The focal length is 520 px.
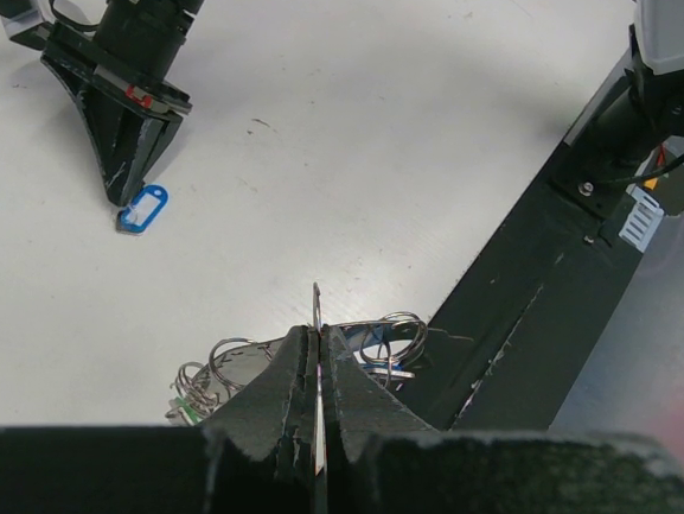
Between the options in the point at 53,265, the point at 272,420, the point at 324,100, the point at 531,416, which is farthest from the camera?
the point at 324,100

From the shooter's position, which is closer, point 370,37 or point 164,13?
point 164,13

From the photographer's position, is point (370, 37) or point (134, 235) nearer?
point (134, 235)

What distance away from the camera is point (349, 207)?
1.530 ft

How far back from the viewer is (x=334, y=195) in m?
0.468

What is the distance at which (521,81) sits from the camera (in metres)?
0.575

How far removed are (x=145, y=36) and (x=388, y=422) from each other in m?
0.375

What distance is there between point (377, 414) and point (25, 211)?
420 millimetres

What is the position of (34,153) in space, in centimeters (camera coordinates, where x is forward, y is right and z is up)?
(42.6, -25.9, 8.7)

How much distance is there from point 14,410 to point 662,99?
567 mm

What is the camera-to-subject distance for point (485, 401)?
16.54 inches

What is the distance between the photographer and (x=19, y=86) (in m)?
0.448

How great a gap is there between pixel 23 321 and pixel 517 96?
51.7 centimetres

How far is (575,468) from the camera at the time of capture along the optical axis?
3.2 centimetres

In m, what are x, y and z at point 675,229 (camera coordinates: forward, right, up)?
(0.539, 0.344, 0.028)

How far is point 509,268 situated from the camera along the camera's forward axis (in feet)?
1.565

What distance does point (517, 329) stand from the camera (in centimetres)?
45.3

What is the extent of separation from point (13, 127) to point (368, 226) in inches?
12.48

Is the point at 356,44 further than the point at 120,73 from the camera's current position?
Yes

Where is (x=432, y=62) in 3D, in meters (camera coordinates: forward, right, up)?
(0.558, 0.096, 0.208)

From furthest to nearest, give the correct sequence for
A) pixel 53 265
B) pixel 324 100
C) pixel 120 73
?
1. pixel 324 100
2. pixel 53 265
3. pixel 120 73

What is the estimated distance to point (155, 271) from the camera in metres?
0.407

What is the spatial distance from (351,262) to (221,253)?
0.110 meters
